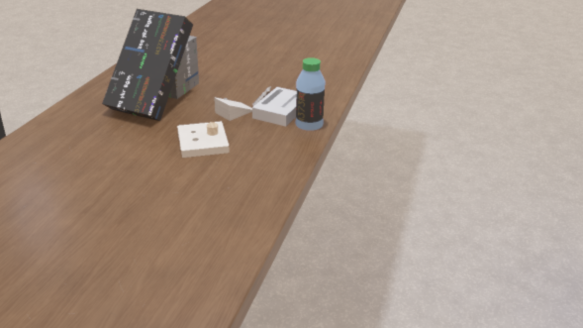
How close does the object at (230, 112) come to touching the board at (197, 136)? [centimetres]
3.0
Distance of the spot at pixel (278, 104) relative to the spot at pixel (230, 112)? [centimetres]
8.9
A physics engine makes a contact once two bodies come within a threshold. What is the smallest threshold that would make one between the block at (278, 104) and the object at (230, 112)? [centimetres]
1.0
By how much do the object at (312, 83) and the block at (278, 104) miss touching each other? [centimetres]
0.8
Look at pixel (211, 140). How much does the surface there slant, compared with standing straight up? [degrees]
89
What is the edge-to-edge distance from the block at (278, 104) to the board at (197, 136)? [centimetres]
6.5
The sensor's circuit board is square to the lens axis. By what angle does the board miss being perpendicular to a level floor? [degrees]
32
